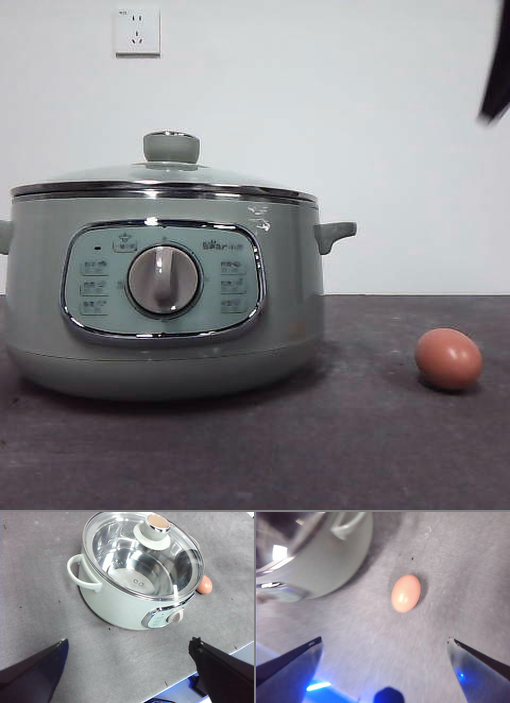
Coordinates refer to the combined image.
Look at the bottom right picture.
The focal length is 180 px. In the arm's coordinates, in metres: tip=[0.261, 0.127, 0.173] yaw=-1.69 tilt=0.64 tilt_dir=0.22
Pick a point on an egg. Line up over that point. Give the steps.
Egg: pixel (406, 593)
Going straight down, the gripper lands at: (409, 645)
Gap right in the image: about 0.001 m
Gap up in the image: about 0.075 m
Image right, in the arm's axes = (cos(yaw), sin(yaw)) = (cos(-1.69), sin(-1.69)) = (-0.119, -0.993)
Image up, in the arm's axes = (-sin(yaw), cos(yaw)) = (0.993, -0.119)
Move = gap right * image right + gap up * image up = 0.001 * (-0.119, -0.993) + 0.075 * (0.993, -0.119) = (0.074, -0.010) m
New position = tip + move = (0.261, 0.127) + (0.074, -0.010) = (0.335, 0.117) m
Length of the move = sqrt(0.074^2 + (-0.010)^2) = 0.075 m
Lined up before moving (within 0.02 m)? 0.075 >= 0.02, so no
